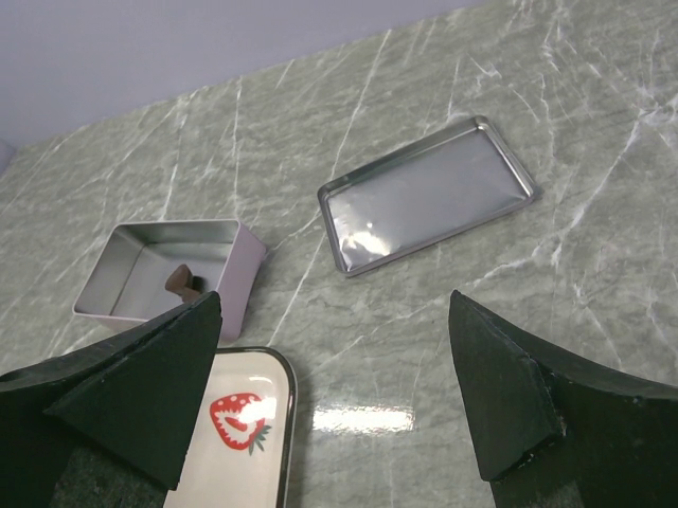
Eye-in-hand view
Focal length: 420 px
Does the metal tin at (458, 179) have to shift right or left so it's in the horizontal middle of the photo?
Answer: left
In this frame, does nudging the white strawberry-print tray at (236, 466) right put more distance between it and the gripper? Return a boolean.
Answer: false
